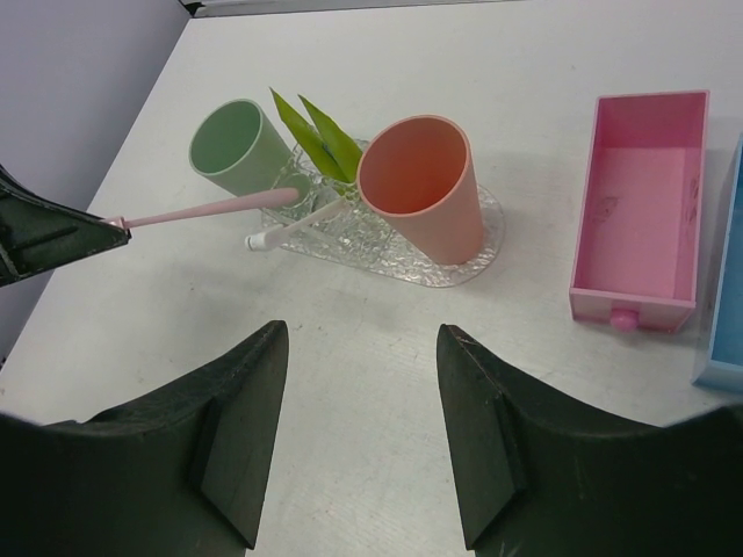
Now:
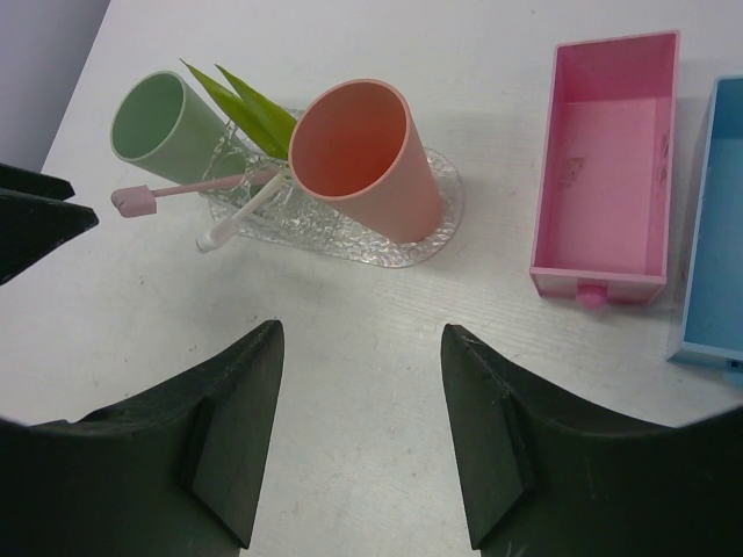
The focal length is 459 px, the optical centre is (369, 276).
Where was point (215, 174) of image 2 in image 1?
[277, 192]
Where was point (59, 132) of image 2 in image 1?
[123, 149]
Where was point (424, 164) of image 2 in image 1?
[475, 193]
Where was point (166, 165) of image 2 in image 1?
[238, 180]
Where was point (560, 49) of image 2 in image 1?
[601, 100]
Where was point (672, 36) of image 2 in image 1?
[703, 95]
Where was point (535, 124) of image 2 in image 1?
[573, 166]
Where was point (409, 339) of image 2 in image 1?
hidden
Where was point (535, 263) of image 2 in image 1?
[574, 285]
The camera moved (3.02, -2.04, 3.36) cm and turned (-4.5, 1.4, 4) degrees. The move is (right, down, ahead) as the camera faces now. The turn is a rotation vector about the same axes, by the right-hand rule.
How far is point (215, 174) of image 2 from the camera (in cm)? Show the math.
Match in image 1: (277, 192)
Lens distortion: small
Corrected for the turn = (277, 192) rotated by (4.5, -1.4, -4) degrees = (257, 161)
Shift in x = 257 − 215 = 42 px
Pixels from centre = 257 − 369 = -112 px
Depth = (focal length × move right − pixels from centre × move ahead) ÷ shift = (459 × 3.02 − (-112) × 3.36) ÷ 42 = (1386.18 − (-376.32)) ÷ 42 = 1762.5 ÷ 42 = 42.0 cm
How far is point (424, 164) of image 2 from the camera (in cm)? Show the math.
Match in image 1: (475, 193)
Lens distortion: small
Corrected for the turn = (475, 193) rotated by (4.5, -1.4, -4) degrees = (458, 149)
Shift in x = 458 − 424 = 34 px
Pixels from centre = 458 − 369 = 89 px
Depth = (focal length × move right − pixels from centre × move ahead) ÷ shift = (459 × 3.02 − 89 × 3.36) ÷ 34 = (1386.18 − 299.04) ÷ 34 = 1087.14 ÷ 34 = 32.0 cm
